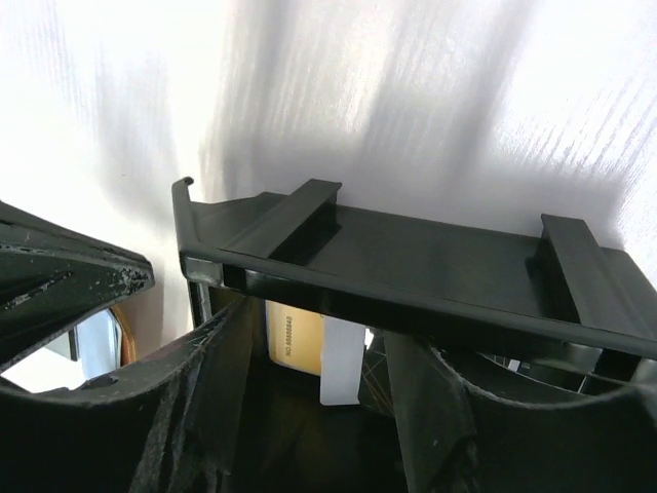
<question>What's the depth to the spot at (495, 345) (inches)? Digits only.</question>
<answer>3.6</answer>
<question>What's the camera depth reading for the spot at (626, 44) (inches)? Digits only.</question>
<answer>4.7</answer>
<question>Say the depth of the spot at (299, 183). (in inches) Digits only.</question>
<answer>6.9</answer>
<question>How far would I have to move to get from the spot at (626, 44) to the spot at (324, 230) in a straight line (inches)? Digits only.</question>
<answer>4.3</answer>
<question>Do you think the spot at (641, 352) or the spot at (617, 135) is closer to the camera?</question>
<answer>spot at (641, 352)</answer>
